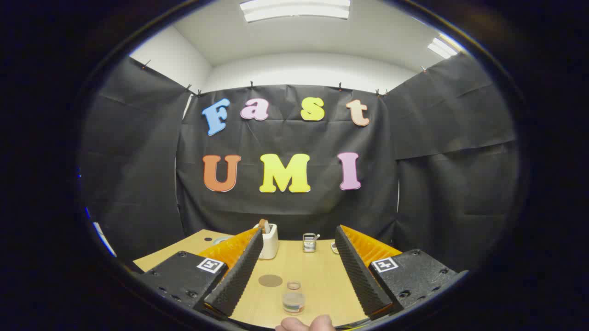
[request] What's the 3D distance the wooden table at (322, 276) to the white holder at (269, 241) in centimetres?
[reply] 30.2 cm.
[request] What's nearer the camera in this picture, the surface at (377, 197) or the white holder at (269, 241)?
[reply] The white holder at (269, 241).
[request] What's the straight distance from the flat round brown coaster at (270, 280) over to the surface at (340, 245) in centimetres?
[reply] 55.1 cm.
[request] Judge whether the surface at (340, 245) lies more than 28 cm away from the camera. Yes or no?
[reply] No.
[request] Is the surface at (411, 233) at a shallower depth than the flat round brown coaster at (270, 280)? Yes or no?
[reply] No.
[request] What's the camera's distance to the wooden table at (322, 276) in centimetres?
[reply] 47.8 cm.
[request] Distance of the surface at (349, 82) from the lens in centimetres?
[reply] 124.3 cm.
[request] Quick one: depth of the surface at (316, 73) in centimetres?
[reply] 128.7 cm.
